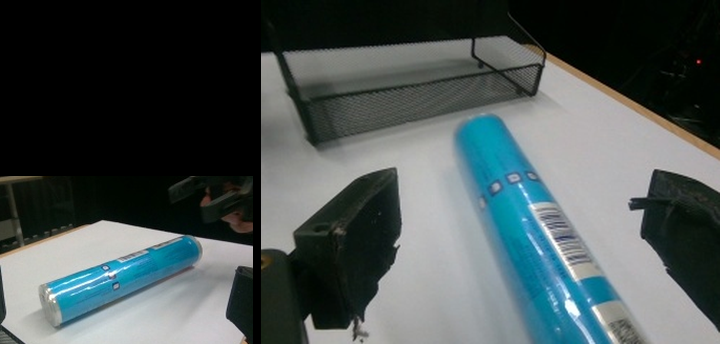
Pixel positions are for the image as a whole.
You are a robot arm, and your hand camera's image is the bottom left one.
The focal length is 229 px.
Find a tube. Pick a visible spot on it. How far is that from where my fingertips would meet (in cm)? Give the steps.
Where the fingertips would meet: at (114, 280), depth ≈ 11.4 cm
Tube: at (124, 277), depth ≈ 34.2 cm
Ahead = object depth − fingertip depth = 34.2 − 11.4 = 22.8 cm
Right of the fingertips ≈ 3.5 cm
Down from the fingertips ≈ 1.0 cm
Straight-line distance = √(ahead² + right² + down²) = √(22.8² + 3.5² + 1.0²) = 23.1 cm
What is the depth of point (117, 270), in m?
0.341
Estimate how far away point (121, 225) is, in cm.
73.2
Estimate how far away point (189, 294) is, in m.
0.370
